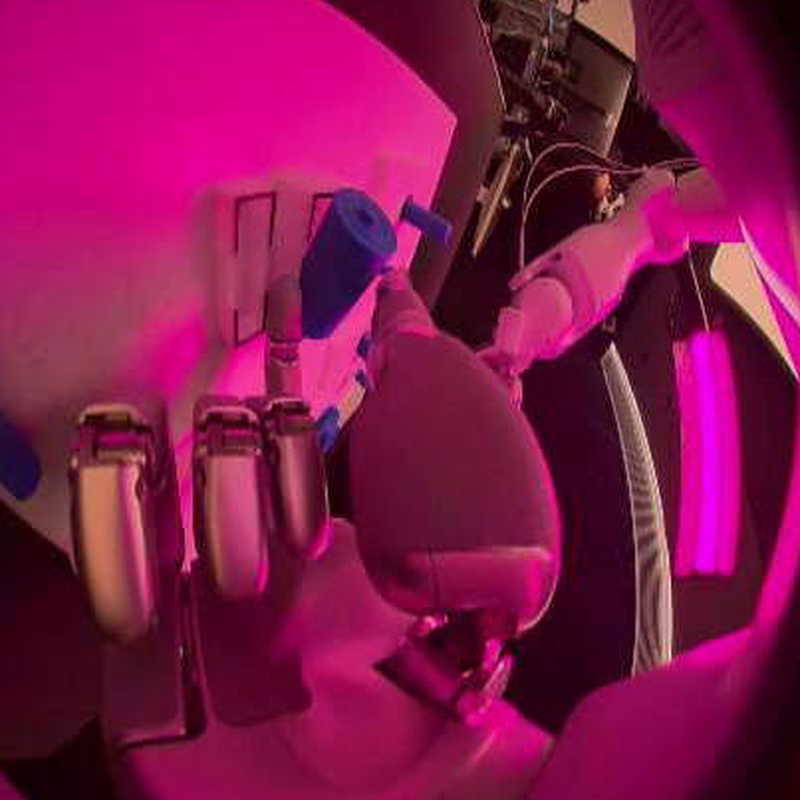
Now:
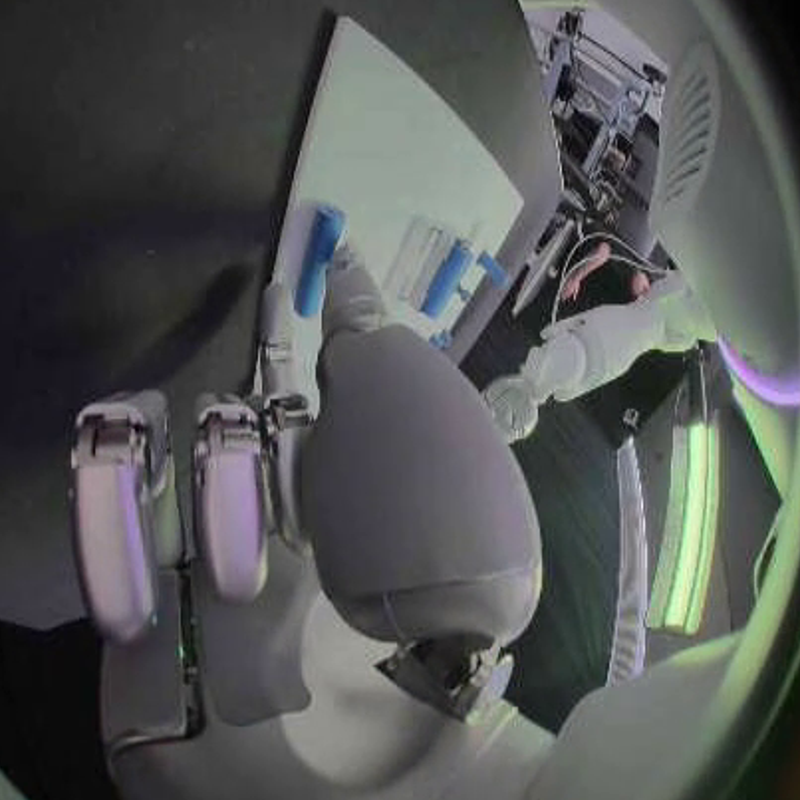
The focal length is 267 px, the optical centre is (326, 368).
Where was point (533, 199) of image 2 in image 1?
[470, 122]
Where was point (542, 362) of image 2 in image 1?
[519, 321]
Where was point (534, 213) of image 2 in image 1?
[476, 136]
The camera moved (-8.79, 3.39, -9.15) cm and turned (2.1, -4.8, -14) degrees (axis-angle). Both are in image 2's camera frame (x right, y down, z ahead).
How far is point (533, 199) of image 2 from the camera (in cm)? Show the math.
In image 1: (470, 122)
Lens distortion: too large to triangulate
Depth ≈ 33.6 cm
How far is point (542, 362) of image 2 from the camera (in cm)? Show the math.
In image 1: (519, 321)
Lens distortion: too large to triangulate
Depth ≈ 37.8 cm
